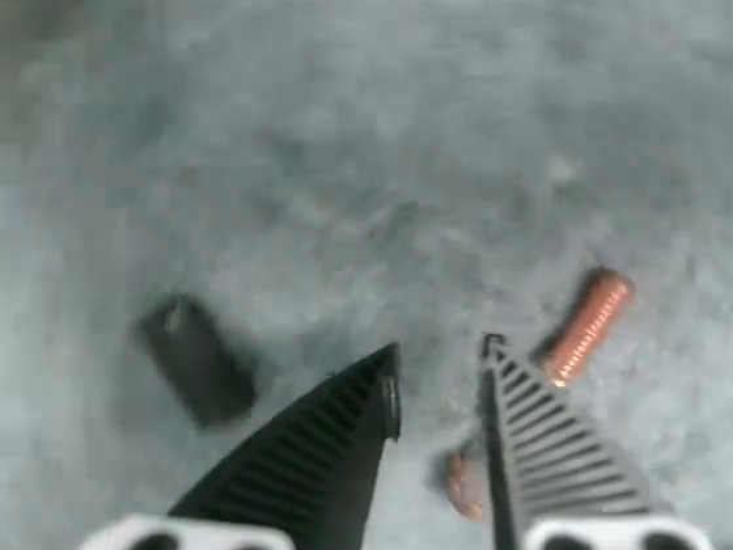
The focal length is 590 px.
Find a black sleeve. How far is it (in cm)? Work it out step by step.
Position in the image: (198, 359)
Edges: (158, 305), (236, 417)
Apparent size = sqrt((236 - 158)**2 + (417 - 305)**2) = 136 px
Physical size ~ 3.5 cm
Depth = focal length * physical size / apparent size = 590 * 3.5 / 136 = 15.2 cm
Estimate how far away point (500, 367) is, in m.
0.118
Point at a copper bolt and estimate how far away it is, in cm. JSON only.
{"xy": [588, 328], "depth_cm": 13.9}
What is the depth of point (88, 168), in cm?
13.8
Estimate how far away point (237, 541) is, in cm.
7.5
